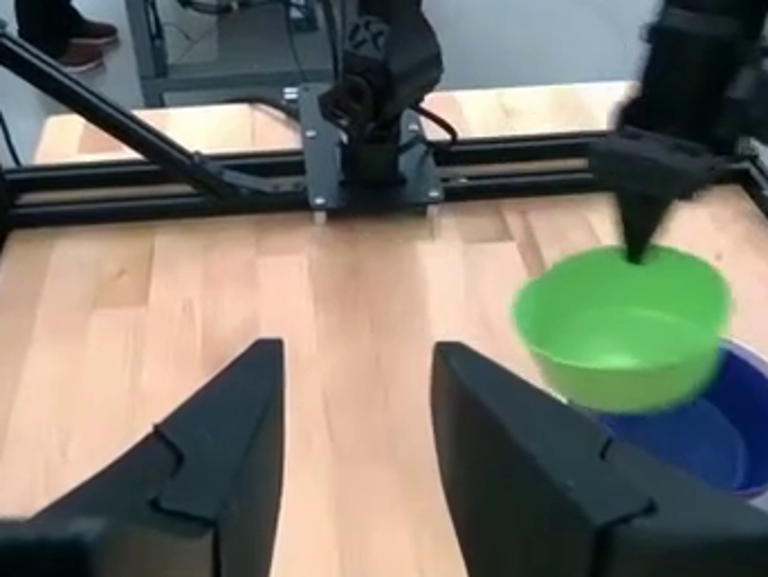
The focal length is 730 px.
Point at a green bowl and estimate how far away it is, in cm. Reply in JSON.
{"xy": [623, 319], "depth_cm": 46.6}
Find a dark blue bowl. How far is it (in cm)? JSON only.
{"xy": [721, 436], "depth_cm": 50.0}
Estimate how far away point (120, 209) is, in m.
0.689
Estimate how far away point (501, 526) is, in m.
0.080
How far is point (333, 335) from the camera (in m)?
0.590
